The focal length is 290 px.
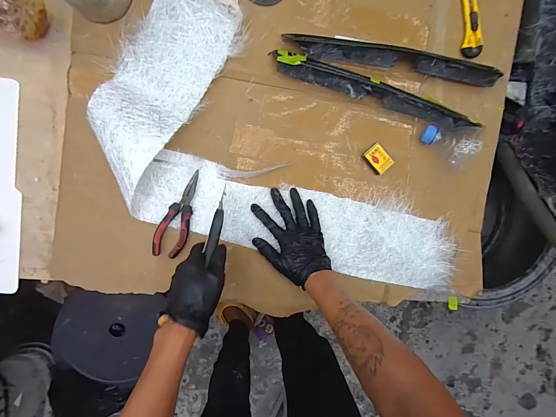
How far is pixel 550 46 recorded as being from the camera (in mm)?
899

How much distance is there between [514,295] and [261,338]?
0.882 meters

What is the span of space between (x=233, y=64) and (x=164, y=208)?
0.918 feet

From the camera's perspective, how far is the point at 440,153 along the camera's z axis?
568 mm

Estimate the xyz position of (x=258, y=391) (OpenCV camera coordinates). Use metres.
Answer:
(-0.076, 0.717, 1.155)

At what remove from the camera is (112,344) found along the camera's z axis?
25.91 inches

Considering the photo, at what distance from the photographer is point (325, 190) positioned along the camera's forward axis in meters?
0.564

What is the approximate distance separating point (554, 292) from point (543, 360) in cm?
30.9

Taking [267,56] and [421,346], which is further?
[421,346]

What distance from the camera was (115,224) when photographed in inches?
20.76

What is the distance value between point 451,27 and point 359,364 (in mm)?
614

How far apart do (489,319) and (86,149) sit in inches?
61.01

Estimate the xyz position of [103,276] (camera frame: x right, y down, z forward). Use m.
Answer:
(-0.315, 0.122, 0.529)

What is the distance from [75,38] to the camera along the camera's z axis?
0.493 m

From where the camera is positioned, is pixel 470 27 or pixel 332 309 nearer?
pixel 332 309

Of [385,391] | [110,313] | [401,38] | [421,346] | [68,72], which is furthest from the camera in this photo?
[421,346]

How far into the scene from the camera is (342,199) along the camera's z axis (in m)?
0.559

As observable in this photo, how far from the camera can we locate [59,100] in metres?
0.498

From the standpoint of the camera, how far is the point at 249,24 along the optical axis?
0.493 m

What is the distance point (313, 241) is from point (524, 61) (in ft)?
2.745

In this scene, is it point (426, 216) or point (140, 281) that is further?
point (426, 216)

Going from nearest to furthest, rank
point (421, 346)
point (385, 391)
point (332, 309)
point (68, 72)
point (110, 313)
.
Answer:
point (385, 391), point (332, 309), point (68, 72), point (110, 313), point (421, 346)

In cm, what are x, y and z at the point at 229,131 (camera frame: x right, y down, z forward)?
(-8.7, -14.0, 53.3)
